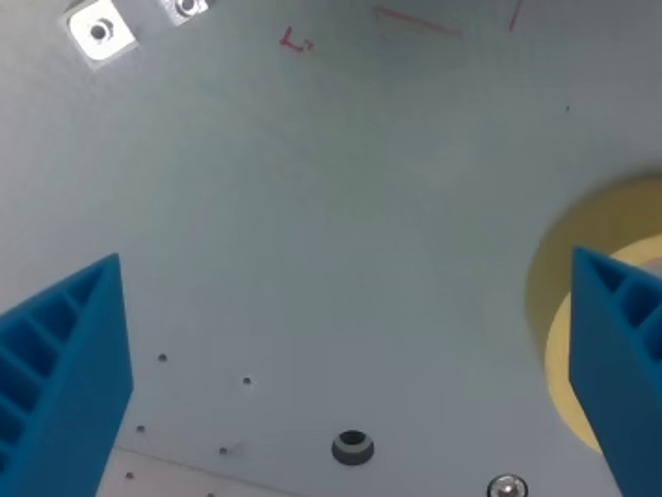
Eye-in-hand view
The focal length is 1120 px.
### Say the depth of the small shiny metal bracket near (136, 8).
38.0 centimeters

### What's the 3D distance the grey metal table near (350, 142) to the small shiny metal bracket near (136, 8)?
9.6 centimeters

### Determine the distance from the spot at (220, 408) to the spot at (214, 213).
9.1 centimeters

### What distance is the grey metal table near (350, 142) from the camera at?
42.5 centimeters

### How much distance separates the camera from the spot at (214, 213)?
43.9 centimeters

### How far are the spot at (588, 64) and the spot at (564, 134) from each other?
2.9 centimeters

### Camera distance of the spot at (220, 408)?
48.0 centimeters

